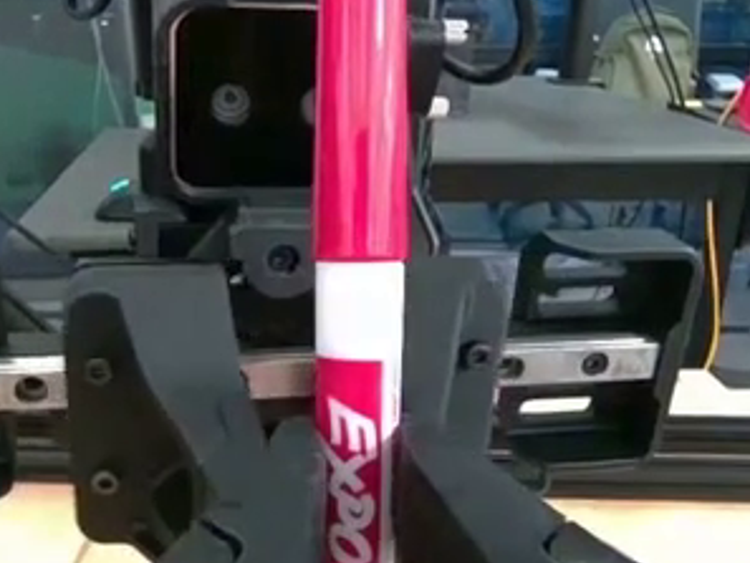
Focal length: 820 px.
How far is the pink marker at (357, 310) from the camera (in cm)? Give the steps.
True size ≈ 1.0 cm
Opposite edges: (316, 310), (402, 310)
Apparent size = 402 − 316 = 86 px
Depth = focal length × true size / apparent size = 820 × 1.0 / 86 = 9.5 cm
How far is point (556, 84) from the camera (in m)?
1.321
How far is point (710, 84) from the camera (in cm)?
308.1
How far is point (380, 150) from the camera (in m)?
0.096
